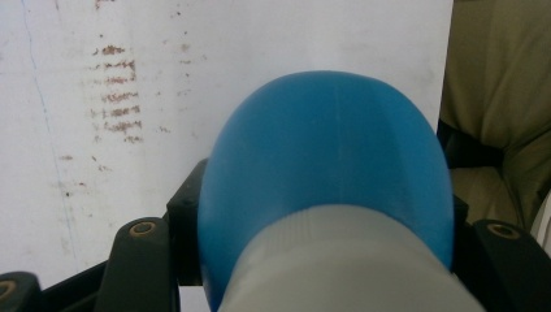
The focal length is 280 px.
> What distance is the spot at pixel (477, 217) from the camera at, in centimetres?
33.6 centimetres.
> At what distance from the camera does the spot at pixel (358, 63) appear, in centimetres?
20.2 centimetres.
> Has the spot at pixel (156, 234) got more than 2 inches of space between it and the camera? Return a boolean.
True
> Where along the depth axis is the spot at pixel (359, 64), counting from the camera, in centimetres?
20.2 centimetres.
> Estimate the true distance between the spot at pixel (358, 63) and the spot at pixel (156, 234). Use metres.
0.177 metres.
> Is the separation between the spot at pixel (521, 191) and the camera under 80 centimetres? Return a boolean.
True
